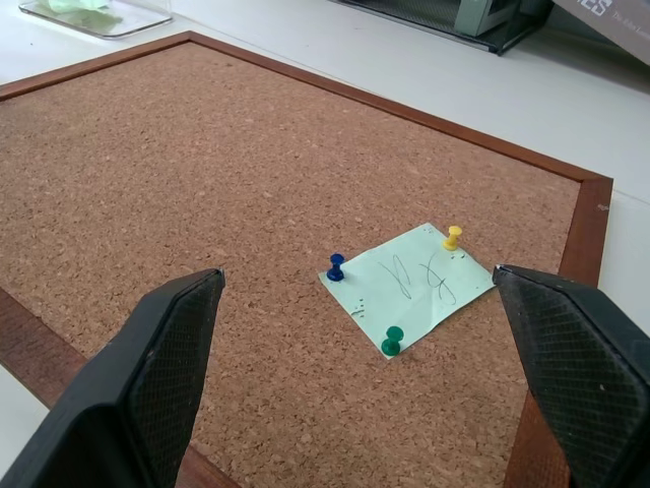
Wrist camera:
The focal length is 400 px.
[INFO] the spot at (358, 67) depth value: 39 centimetres
[INFO] range offset the spot at (376, 53) behind the spot at (316, 161): 17 centimetres
[INFO] the spot at (636, 200) camera depth: 27 centimetres
